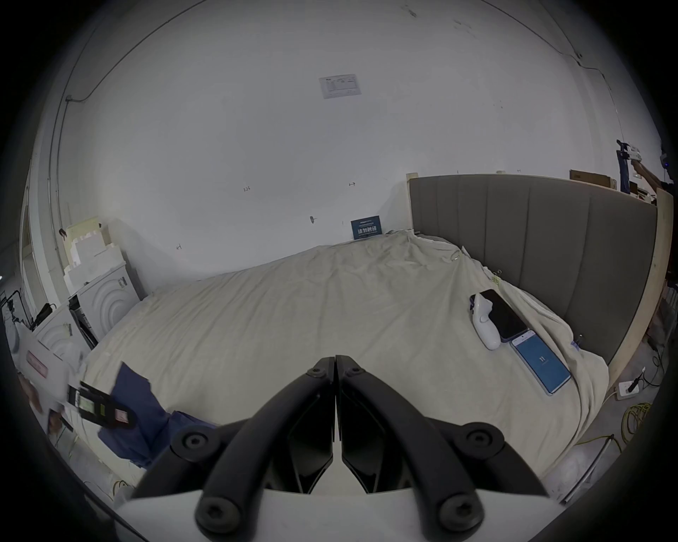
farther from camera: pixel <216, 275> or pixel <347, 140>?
pixel <216, 275>
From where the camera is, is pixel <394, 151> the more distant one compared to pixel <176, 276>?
no
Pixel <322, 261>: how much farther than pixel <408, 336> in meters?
0.529
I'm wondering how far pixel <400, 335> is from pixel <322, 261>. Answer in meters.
0.591
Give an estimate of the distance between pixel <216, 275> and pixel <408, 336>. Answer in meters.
1.293
